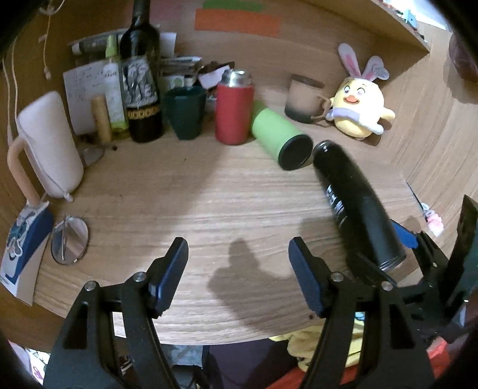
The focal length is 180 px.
Input: Checking: how far is the green tumbler from my camera right now (cm)?
Output: 25.2 cm
Input: Between the black cup and the red can sleeve, which is further from where the shot was taken?
Output: the red can sleeve
Input: Measure the width of the red can sleeve from the image. In cm, please.
Output: 5.8 cm
